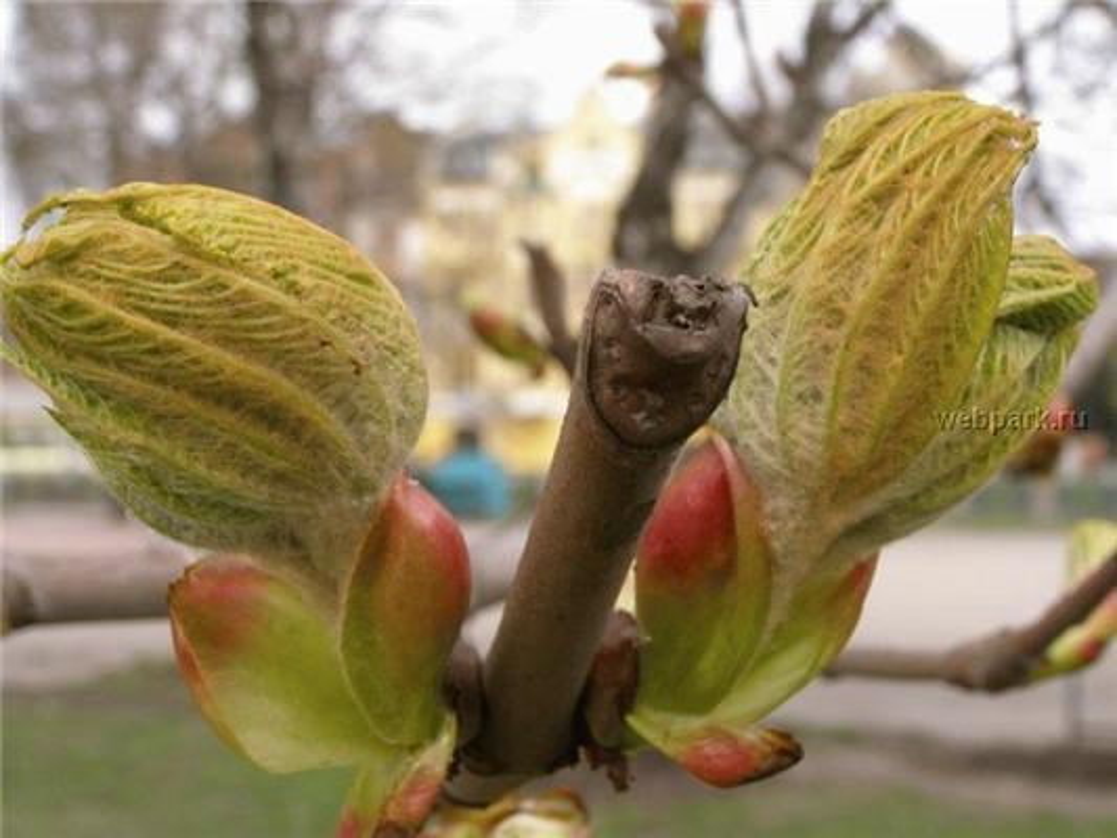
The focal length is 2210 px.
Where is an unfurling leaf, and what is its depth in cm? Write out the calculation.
Location: (847, 413)
Edges: (677, 759), (1004, 112)
Apparent size = √((1004 - 677)² + (759 - 112)²) = 725 px
Actual size ≈ 5.2 cm
Distance from the camera = focal length × actual size / apparent size = 2210 × 5.2 / 725 = 15.9 cm
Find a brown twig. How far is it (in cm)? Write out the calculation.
Location: (598, 510)
Edges: (485, 803), (686, 279)
Apparent size = √((686 - 485)² + (803 - 279)²) = 561 px
Actual size ≈ 3.6 cm
Distance from the camera = focal length × actual size / apparent size = 2210 × 3.6 / 561 = 14.2 cm
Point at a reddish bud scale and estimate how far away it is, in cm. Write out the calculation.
Location: (701, 583)
Edges: (684, 711), (719, 438)
Apparent size = √((719 - 684)² + (711 - 438)²) = 275 px
Actual size ≈ 2.0 cm
Distance from the camera = focal length × actual size / apparent size = 2210 × 2.0 / 275 = 16.1 cm
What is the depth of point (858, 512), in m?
0.162
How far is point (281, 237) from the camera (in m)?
0.151
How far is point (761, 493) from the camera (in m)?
0.162
